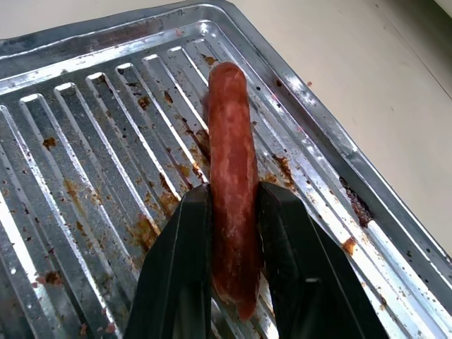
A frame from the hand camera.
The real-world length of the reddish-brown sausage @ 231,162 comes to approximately 0.093 metres.
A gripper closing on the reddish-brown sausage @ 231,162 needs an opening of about 0.016 metres.
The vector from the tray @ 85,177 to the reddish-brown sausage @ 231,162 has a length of 0.059 metres.
